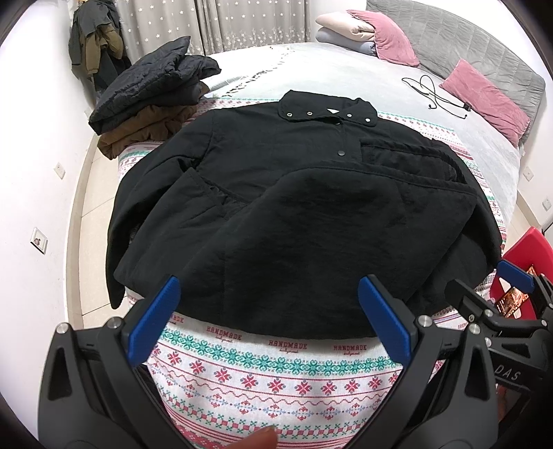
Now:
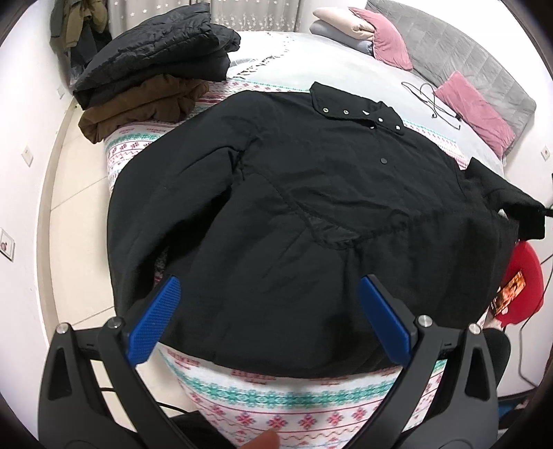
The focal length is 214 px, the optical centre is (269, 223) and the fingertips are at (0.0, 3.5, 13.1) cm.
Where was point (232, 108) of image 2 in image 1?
[195, 126]
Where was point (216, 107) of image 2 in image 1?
[187, 126]
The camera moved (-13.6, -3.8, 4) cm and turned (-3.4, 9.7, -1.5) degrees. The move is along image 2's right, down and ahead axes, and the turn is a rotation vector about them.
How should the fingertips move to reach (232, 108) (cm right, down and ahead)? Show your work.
In image 1: (195, 126)
Lens distortion: too large to triangulate
Depth by eye: about 28.0 cm
Right of the camera: about -5.5 cm
Down from the camera: about -16.9 cm
Offset = (right, down, depth) - fingertips = (-5.5, -16.9, 28.0) - (0.0, 3.5, 13.1) = (-5.5, -20.4, 14.9) cm
Between the fingers? no
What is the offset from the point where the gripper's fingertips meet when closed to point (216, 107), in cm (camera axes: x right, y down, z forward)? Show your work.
In image 1: (187, 126)
Lens distortion: too large to triangulate
Depth by eye: about 27.7 cm
Right of the camera: about -7.9 cm
Down from the camera: about -17.2 cm
Offset = (right, down, depth) - fingertips = (-7.9, -17.2, 27.7) - (0.0, 3.5, 13.1) = (-7.9, -20.7, 14.6) cm
Between the fingers? no
